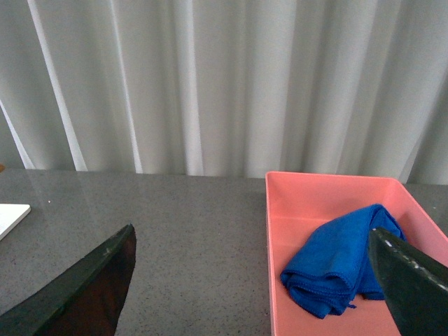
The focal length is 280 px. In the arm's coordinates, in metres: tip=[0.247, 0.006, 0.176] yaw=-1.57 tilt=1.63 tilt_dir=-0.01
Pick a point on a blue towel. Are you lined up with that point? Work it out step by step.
Blue towel: at (339, 262)
Going straight down, the gripper lands: below the picture
Gap right in the picture ≈ 0.145 m
Gap up in the picture ≈ 0.200 m
Picture right, in the arm's axes = (cos(yaw), sin(yaw)) = (cos(-1.57), sin(-1.57)) = (0.001, -1.000)
Picture up, in the arm's axes = (-sin(yaw), cos(yaw)) = (1.000, 0.001)
Move = gap right · picture right + gap up · picture up = 0.145 · (0.001, -1.000) + 0.200 · (1.000, 0.001) = (0.200, -0.145) m
Goal = tip + move = (0.247, 0.006) + (0.200, -0.145) = (0.447, -0.139) m
Length of the move = √(0.200² + (-0.145)²) = 0.247 m
Lined up (within 0.02 m)? 0.247 ≥ 0.02, so no
